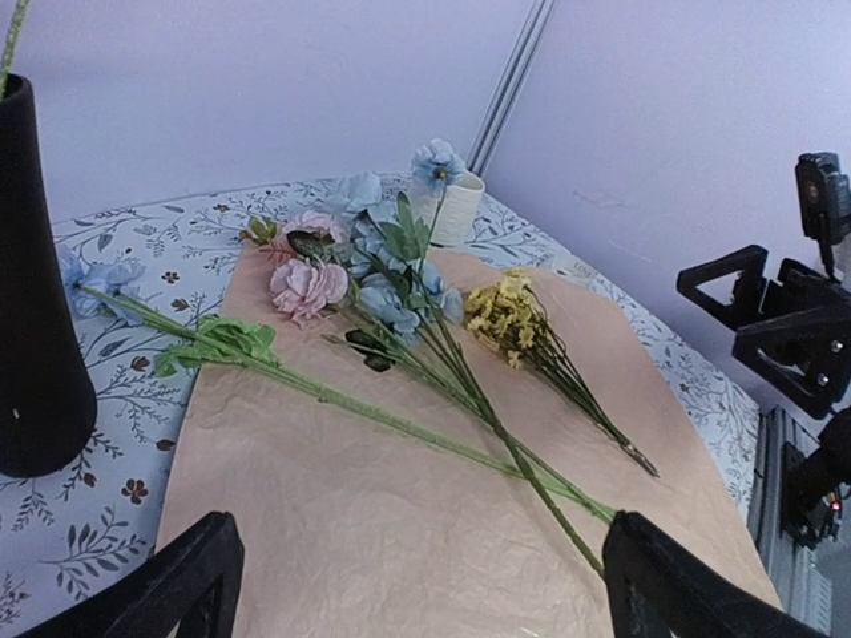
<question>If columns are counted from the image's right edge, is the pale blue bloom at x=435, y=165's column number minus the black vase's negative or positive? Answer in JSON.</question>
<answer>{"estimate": "negative"}</answer>
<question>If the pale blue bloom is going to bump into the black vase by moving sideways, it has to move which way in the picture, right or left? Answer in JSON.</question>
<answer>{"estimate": "left"}</answer>
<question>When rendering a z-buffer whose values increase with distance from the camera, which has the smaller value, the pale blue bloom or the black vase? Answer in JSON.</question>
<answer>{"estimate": "the black vase"}</answer>
